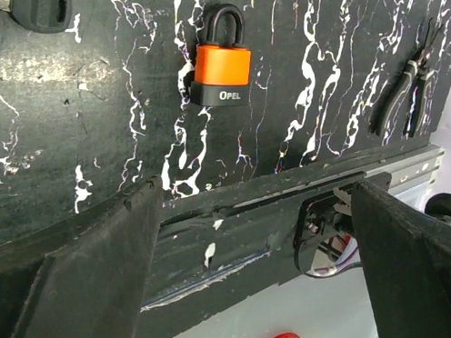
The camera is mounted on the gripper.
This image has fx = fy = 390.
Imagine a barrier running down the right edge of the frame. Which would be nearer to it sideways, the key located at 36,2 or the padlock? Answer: The padlock.
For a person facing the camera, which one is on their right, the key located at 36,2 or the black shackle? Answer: The key.
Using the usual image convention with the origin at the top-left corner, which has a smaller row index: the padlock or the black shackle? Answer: The black shackle.
